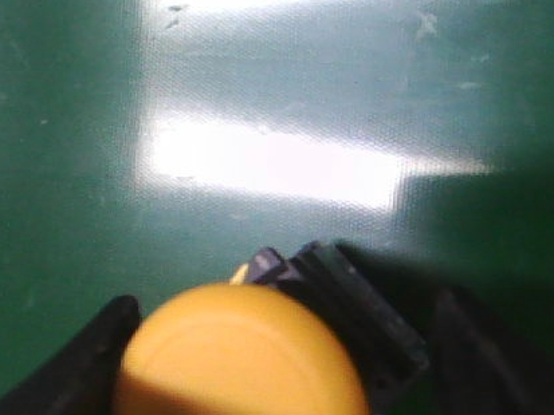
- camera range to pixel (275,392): 88 millimeters
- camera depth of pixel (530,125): 153 millimeters
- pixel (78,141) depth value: 186 millimeters
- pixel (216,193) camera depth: 175 millimeters
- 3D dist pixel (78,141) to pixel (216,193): 44 millimeters
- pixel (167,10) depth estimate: 179 millimeters
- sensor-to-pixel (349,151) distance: 165 millimeters
